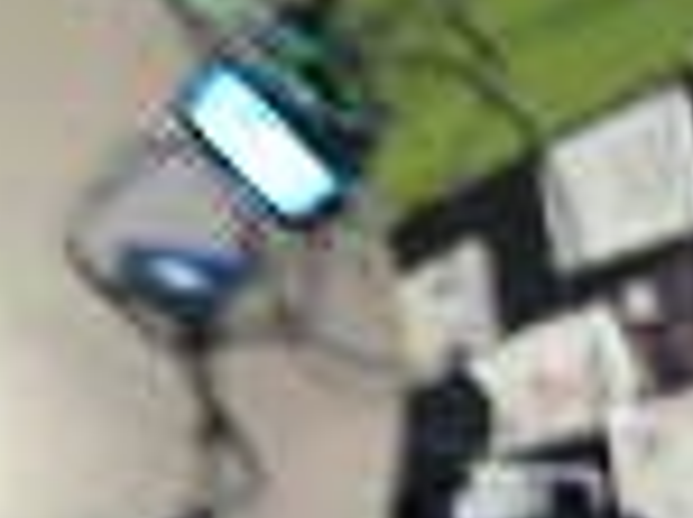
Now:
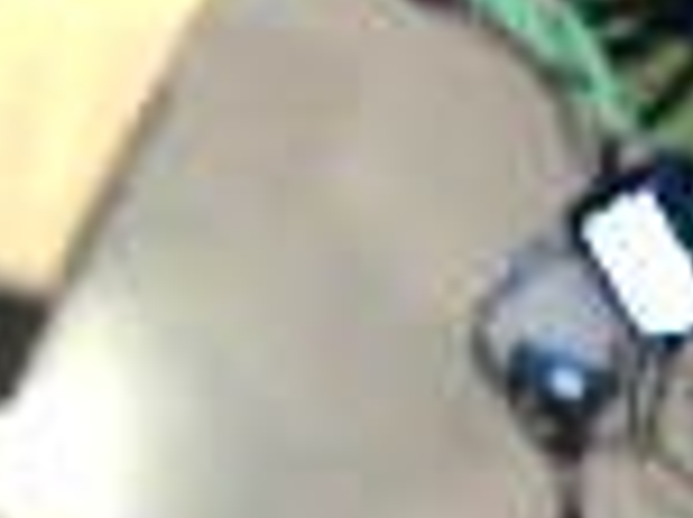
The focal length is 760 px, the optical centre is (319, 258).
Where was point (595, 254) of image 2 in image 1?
[214, 146]
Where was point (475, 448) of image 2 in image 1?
[94, 356]
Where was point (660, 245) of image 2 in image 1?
[257, 122]
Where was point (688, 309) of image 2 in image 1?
[303, 184]
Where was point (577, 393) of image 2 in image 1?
[194, 287]
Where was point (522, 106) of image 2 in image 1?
[126, 14]
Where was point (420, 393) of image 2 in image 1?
[30, 311]
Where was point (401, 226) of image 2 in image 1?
out of view
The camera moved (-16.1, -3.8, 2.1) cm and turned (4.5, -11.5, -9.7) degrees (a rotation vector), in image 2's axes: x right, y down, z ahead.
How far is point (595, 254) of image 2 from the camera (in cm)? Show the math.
In image 1: (214, 146)
Lens distortion: too large to triangulate
Estimated depth ~ 52.5 cm
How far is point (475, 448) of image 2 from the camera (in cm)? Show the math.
In image 1: (94, 356)
Lens distortion: too large to triangulate
Estimated depth ~ 45.7 cm
